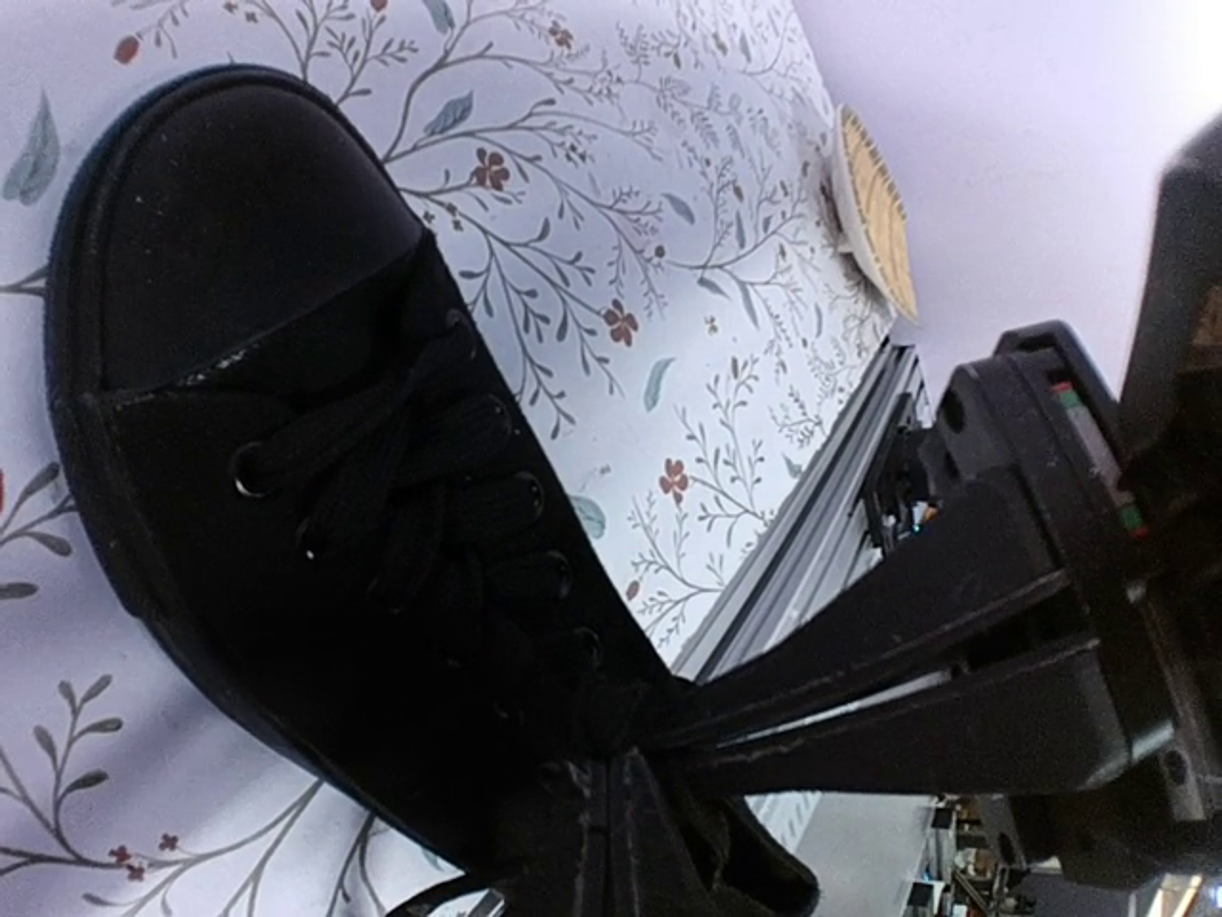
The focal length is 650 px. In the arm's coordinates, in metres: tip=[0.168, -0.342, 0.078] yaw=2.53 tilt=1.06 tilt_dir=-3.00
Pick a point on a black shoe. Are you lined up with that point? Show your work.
Black shoe: pixel (325, 505)
Where the gripper would land if it went straight down: (455, 739)
Gap right in the picture ≈ -0.031 m
Gap up in the picture ≈ 0.043 m
Picture right, in the arm's axes = (cos(yaw), sin(yaw)) = (cos(2.53), sin(2.53)) = (-0.819, 0.574)
Picture up, in the arm's axes = (-sin(yaw), cos(yaw)) = (-0.574, -0.819)
Move = gap right × picture right + gap up × picture up = -0.031 × (-0.819, 0.574) + 0.043 × (-0.574, -0.819) = (0.001, -0.053) m
New position = tip + move = (0.168, -0.342) + (0.001, -0.053) = (0.169, -0.395) m
Length of the move = √(0.001² + (-0.053)²) = 0.053 m
Lined up (within 0.02 m)? 0.053 ≥ 0.02, so no
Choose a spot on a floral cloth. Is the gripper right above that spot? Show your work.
Floral cloth: pixel (608, 161)
Where the gripper would land if it went straight down: (455, 739)
Gap right in the picture ≈ 0.089 m
Gap up in the picture ≈ 0.190 m
Picture right, in the arm's axes = (cos(yaw), sin(yaw)) = (cos(2.53), sin(2.53)) = (-0.819, 0.574)
Picture up, in the arm's axes = (-sin(yaw), cos(yaw)) = (-0.574, -0.819)
Move = gap right × picture right + gap up × picture up = 0.089 × (-0.819, 0.574) + 0.190 × (-0.574, -0.819) = (-0.182, -0.105) m
New position = tip + move = (0.168, -0.342) + (-0.182, -0.105) = (-0.014, -0.447) m
Length of the move = √((-0.182)² + (-0.105)²) = 0.210 m
Lined up (within 0.02 m)? 0.210 ≥ 0.02, so no
